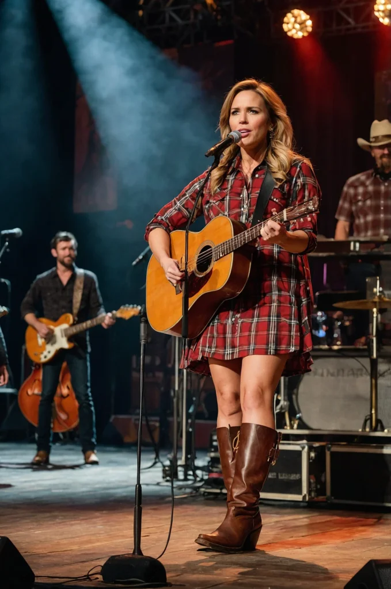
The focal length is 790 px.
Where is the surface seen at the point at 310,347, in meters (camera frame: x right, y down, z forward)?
(0.47, 0.22, 3.27)

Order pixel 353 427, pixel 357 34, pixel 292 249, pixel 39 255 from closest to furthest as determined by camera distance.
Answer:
1. pixel 292 249
2. pixel 353 427
3. pixel 357 34
4. pixel 39 255

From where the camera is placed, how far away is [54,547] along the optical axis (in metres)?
3.26

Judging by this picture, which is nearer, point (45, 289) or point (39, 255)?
point (45, 289)

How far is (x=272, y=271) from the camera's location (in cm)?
324

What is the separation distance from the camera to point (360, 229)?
7.11 m

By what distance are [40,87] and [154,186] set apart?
2076 mm

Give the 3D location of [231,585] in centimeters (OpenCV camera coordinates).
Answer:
(11, 93, 252)

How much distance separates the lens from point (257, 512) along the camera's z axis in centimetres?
320

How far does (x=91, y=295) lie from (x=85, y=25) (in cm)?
441

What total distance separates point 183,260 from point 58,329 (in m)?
4.29

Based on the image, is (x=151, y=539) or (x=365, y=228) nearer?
(x=151, y=539)

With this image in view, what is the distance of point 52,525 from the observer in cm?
390

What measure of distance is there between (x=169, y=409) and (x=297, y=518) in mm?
5650

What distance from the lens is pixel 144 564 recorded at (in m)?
2.49

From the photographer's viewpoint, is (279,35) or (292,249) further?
(279,35)

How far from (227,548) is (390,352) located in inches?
123

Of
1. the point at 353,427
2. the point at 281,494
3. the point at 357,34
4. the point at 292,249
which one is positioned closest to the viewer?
the point at 292,249

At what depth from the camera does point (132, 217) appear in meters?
10.9

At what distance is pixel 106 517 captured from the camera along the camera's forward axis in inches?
165

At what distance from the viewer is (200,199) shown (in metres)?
3.57

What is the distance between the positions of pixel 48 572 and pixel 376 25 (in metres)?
8.30

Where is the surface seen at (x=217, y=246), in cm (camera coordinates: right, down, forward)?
(9, -20, 325)
